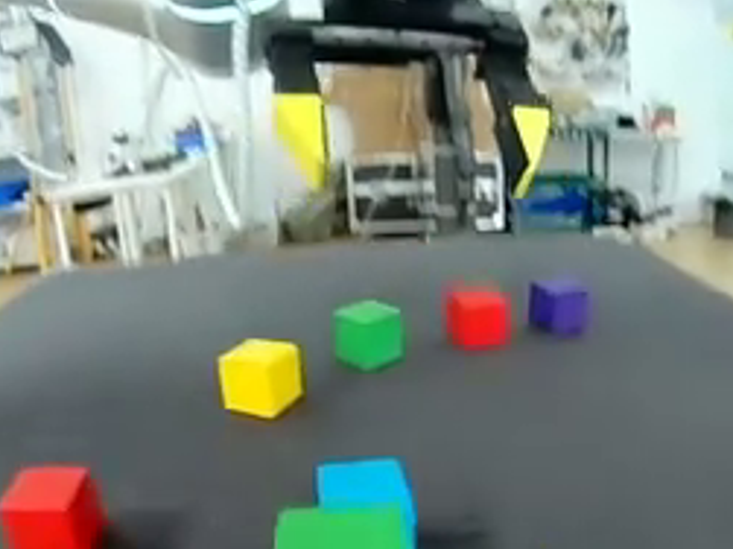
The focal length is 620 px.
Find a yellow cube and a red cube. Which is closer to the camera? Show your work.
Yellow cube: pixel (264, 369), depth ≈ 31.0 cm
Red cube: pixel (51, 515), depth ≈ 20.0 cm
Depths: 20.0 < 31.0
Answer: red cube
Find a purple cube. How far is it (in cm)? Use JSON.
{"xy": [556, 305], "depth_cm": 39.0}
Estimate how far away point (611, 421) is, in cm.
28.7
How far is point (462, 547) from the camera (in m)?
0.216
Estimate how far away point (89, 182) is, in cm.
215.8
